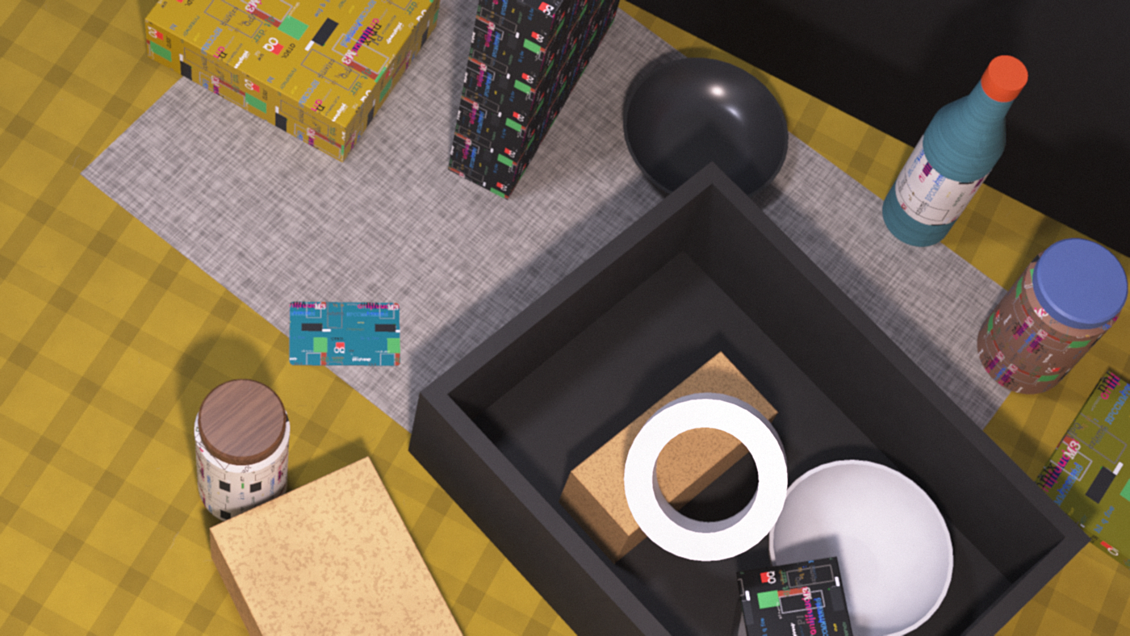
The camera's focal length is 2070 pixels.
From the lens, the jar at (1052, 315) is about 1.56 metres away.
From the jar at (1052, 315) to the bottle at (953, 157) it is 0.14 metres.
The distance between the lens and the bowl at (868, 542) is 1.60 metres.
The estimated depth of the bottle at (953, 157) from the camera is 1.60 metres.
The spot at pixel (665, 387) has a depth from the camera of 1.63 metres.
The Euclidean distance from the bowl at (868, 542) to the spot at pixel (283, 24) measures 0.62 metres.
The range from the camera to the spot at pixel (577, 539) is 1.45 metres.
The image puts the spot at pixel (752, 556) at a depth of 1.59 metres.
